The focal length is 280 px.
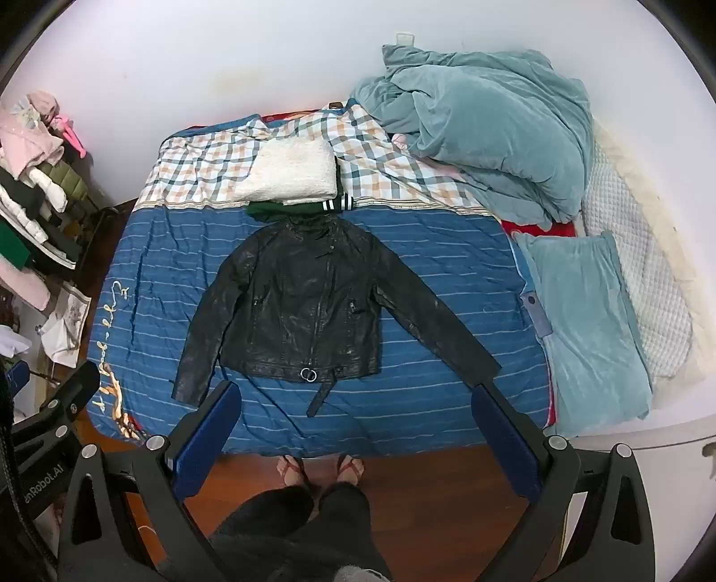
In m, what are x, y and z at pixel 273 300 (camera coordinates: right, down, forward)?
(-0.212, -0.014, 0.705)

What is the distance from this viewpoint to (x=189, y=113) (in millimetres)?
988

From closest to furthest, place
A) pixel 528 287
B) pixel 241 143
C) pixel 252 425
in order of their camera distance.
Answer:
pixel 252 425 < pixel 528 287 < pixel 241 143

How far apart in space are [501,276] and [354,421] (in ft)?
1.920

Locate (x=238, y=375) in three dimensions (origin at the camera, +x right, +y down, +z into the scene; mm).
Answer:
(-284, 172, 623)

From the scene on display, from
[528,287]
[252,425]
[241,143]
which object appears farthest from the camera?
[241,143]

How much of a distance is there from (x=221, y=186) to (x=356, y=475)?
3.937 feet

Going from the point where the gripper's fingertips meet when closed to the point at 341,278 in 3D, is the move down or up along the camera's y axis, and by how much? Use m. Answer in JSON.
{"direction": "up", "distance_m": 0.109}

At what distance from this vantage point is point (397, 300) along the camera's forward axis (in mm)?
706

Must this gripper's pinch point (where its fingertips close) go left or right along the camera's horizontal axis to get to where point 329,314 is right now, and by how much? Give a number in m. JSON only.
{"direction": "left", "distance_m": 0.065}

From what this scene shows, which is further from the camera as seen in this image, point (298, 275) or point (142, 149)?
point (142, 149)

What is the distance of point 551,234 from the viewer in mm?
814

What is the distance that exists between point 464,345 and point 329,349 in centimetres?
33.8

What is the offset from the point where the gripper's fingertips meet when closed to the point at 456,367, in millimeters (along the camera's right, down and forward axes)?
(247, 114, 505)

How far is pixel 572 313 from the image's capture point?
2.150ft

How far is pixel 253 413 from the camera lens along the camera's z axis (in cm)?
59.1

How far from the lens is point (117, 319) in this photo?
672 mm

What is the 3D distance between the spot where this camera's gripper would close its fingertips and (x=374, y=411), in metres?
0.521

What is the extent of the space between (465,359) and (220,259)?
75.2 centimetres

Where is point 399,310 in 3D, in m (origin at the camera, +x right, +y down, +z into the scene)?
(0.113, 0.013, 0.696)

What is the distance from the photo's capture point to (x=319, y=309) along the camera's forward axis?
0.694m

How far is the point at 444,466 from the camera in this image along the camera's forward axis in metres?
0.951

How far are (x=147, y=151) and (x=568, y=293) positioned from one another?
2.171 metres

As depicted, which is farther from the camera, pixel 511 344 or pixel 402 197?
pixel 402 197

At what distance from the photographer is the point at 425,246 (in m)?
0.786

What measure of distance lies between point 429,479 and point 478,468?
0.225 meters

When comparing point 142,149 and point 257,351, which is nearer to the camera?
point 257,351
